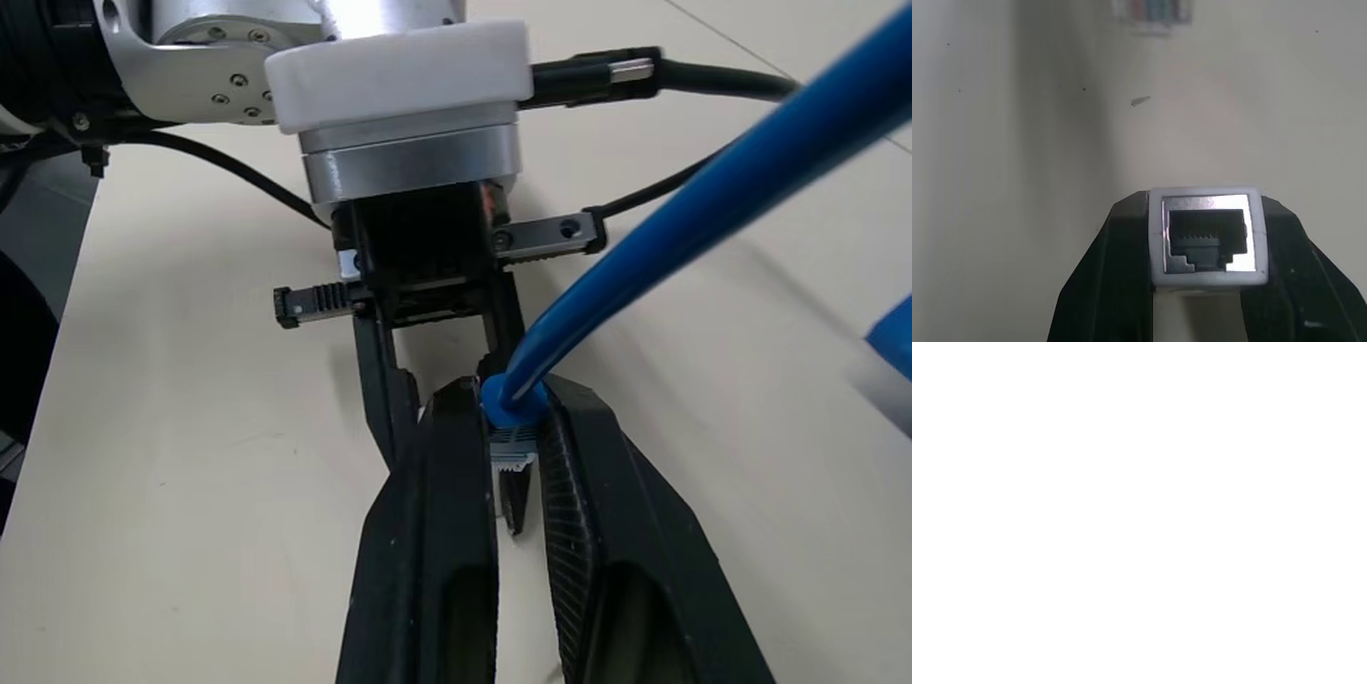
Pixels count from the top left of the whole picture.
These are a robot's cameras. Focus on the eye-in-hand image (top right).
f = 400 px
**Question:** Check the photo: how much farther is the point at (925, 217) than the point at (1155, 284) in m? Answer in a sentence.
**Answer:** With the point at (1155, 284) set to zero depth, the point at (925, 217) sits at 0.039 meters.

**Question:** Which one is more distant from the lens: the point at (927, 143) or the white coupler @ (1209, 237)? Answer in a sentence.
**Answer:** Between the point at (927, 143) and the white coupler @ (1209, 237), the greater distance from the camera belongs to the point at (927, 143).

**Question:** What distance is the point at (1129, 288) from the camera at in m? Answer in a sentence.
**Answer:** The point at (1129, 288) lies at roughly 0.064 meters from the camera.

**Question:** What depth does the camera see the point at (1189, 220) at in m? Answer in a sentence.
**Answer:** From the lens, the point at (1189, 220) is about 0.076 meters away.

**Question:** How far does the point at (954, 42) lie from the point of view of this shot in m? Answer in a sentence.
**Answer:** Relative to the camera, the point at (954, 42) sits at a depth of 0.141 meters.

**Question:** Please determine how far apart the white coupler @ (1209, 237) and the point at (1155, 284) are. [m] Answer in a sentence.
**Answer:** Between the white coupler @ (1209, 237) and the point at (1155, 284), the distance is 0.014 meters.

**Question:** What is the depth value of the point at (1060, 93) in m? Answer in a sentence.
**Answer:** Along the camera's viewing axis, the point at (1060, 93) is 0.130 meters out.

